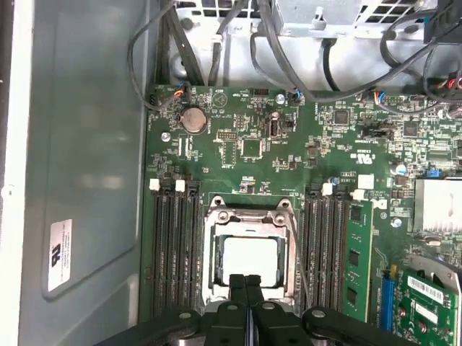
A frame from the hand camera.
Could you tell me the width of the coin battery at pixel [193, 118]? 2.3 cm
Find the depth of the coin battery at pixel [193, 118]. 23.5 cm
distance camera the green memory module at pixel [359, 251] 21.4 cm
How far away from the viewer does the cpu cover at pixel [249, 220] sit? 23.3 cm
